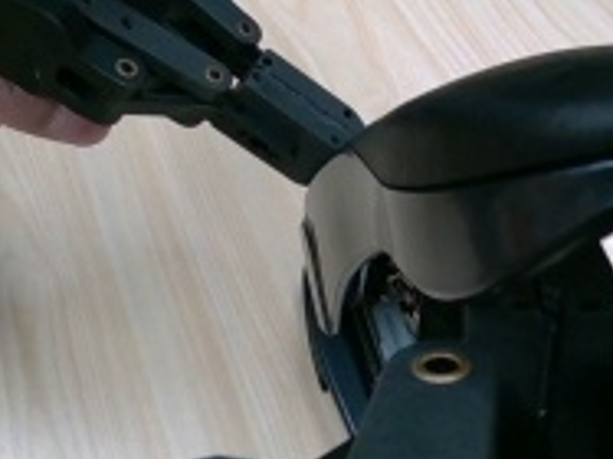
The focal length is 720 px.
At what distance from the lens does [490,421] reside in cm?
6.4

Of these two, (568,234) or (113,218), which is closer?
(568,234)

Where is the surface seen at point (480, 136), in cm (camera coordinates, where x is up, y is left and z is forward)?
(1.0, -1.8, 7.2)

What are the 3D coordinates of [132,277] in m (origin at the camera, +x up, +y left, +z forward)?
(-0.019, 0.069, 0.315)

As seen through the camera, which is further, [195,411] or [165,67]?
[195,411]

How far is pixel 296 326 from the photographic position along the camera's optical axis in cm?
29.3

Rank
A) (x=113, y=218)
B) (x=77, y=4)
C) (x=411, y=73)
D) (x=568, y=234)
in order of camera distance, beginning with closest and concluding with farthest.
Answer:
(x=568, y=234) → (x=77, y=4) → (x=113, y=218) → (x=411, y=73)

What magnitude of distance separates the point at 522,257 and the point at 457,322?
19 millimetres

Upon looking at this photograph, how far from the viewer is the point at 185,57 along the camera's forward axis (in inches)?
7.54

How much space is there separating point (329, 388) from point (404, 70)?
183 mm

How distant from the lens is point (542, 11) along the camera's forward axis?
1.289 feet

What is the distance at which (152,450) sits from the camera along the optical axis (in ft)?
0.889

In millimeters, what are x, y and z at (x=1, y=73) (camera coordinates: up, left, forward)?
(39, 74, 194)

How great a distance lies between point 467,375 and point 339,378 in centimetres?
19.4

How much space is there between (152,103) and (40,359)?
0.145 metres

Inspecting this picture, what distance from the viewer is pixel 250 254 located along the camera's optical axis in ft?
1.034

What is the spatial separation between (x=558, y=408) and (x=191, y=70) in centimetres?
14.1

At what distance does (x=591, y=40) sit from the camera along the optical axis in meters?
0.375

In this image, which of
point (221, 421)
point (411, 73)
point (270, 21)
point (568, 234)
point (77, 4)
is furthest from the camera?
point (270, 21)

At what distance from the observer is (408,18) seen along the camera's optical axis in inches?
15.66

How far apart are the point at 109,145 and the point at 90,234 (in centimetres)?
5.1

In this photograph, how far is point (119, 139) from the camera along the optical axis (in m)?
0.362

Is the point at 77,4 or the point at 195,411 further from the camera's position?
the point at 195,411
